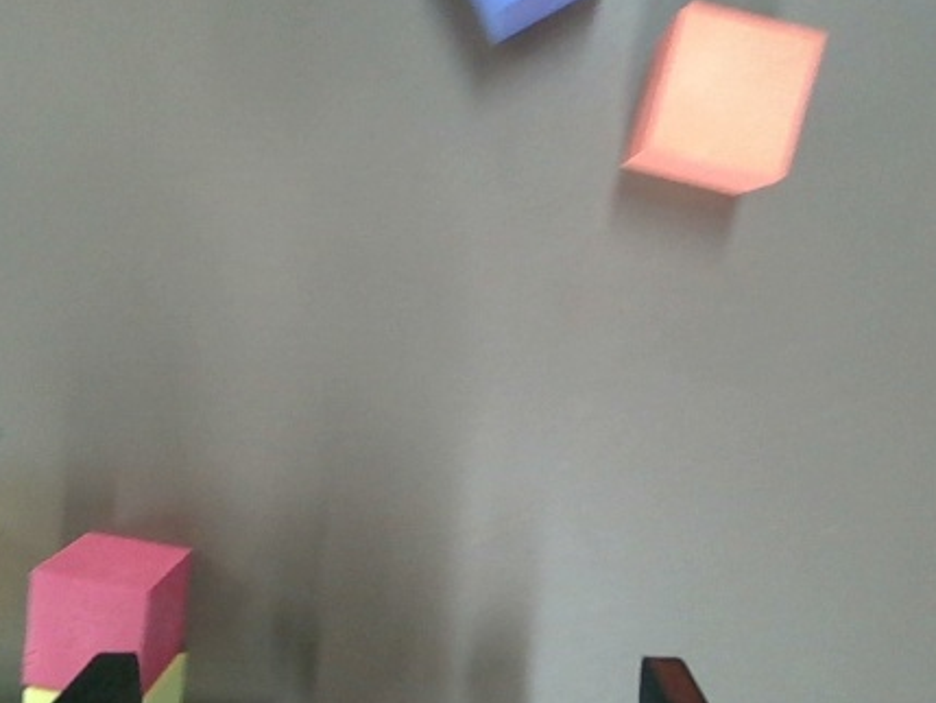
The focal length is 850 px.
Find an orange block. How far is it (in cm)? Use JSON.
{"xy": [734, 70], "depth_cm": 35.8}
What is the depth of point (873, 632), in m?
0.453
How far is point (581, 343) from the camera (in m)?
0.438
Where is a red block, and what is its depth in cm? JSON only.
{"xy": [114, 592], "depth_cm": 41.2}
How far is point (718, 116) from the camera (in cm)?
36.1
